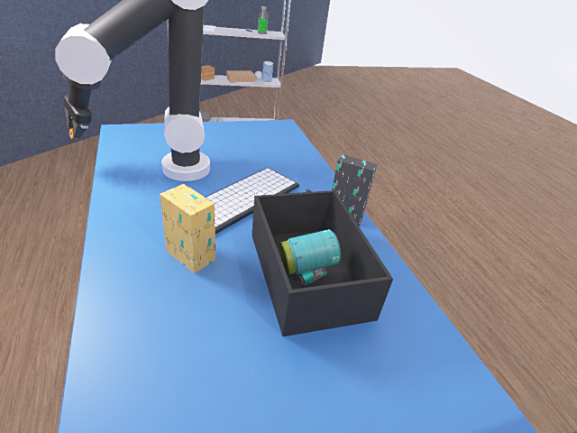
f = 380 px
Between the battery @ (x=310, y=276) and the spot at pixel (x=328, y=205), which is nearer the lens?
battery @ (x=310, y=276)
Work out how far the box @ (x=353, y=184) is from the camera's viewpoint. Use meters. Just the number.
0.966
I want to know how far the jar @ (x=310, y=252) is from the camera. Use meters. Just the number.
0.773
Is the spot at pixel (x=232, y=119) out past 1 meter from the camera? True or false?
true
depth from camera for the spot at pixel (x=214, y=248)
Use meters. Just the number.
0.842
The spot at pixel (x=198, y=230) vs the spot at pixel (x=174, y=184): is the first one nearer the camera? True or false?
true
